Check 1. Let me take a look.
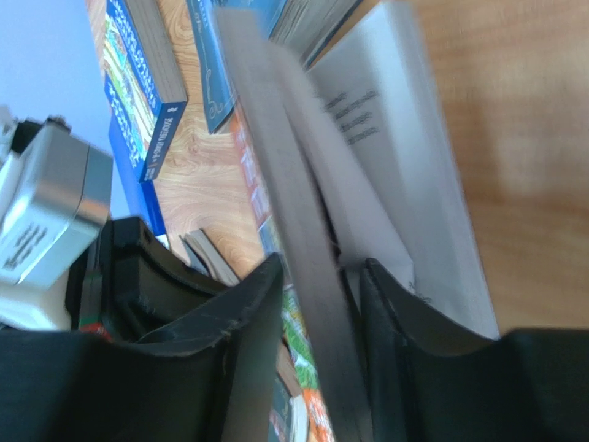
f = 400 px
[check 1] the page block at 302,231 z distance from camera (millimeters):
124
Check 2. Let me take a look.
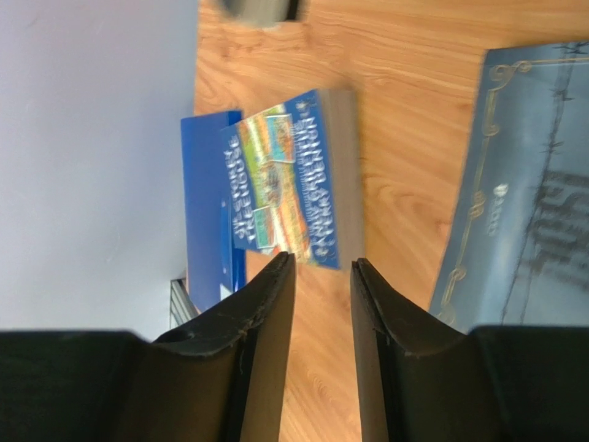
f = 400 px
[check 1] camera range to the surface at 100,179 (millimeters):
142
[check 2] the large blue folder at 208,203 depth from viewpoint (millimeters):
562
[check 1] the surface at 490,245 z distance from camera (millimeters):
135
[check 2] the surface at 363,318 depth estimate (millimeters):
89
